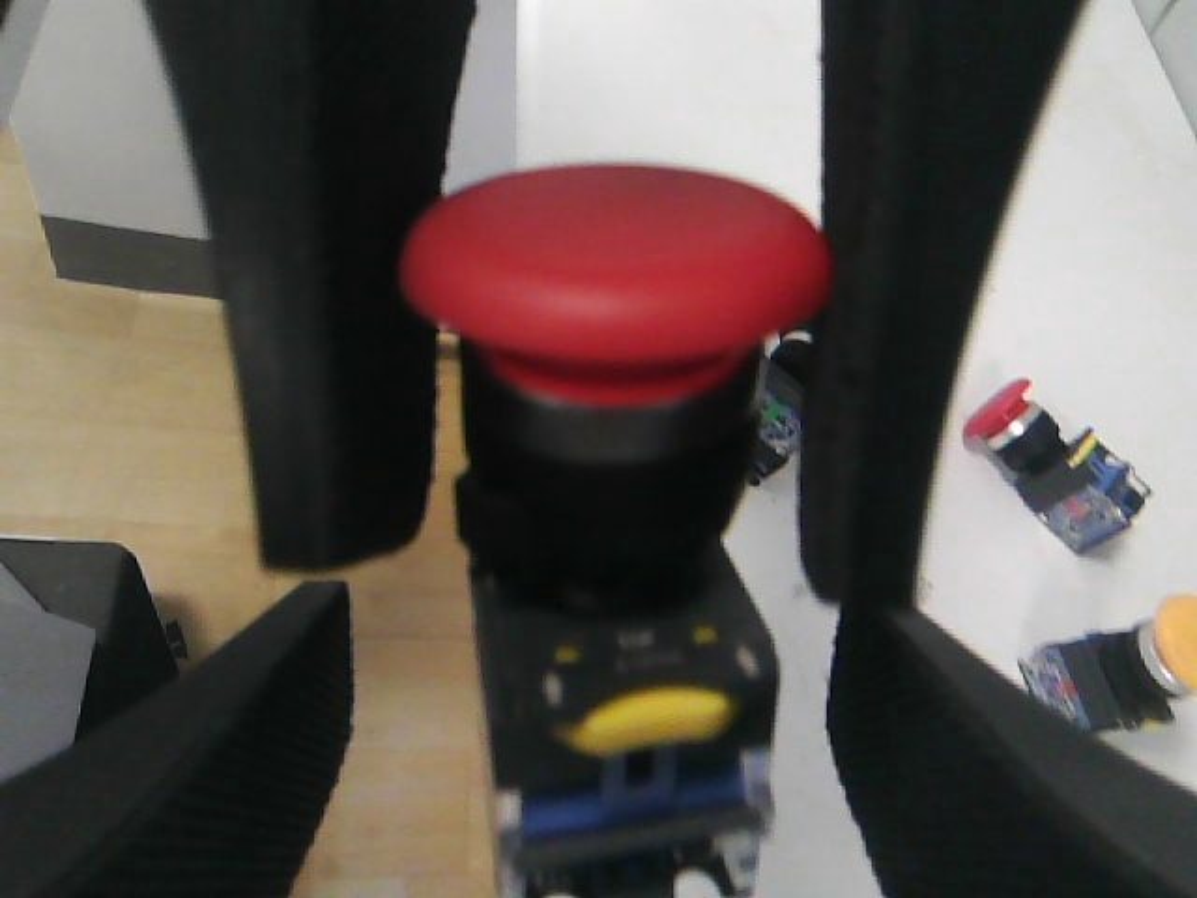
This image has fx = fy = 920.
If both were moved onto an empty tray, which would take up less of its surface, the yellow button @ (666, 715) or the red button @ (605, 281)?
The yellow button
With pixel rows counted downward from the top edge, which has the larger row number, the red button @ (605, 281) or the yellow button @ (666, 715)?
The yellow button
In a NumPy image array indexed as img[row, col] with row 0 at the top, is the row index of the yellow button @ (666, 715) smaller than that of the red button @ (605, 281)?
No
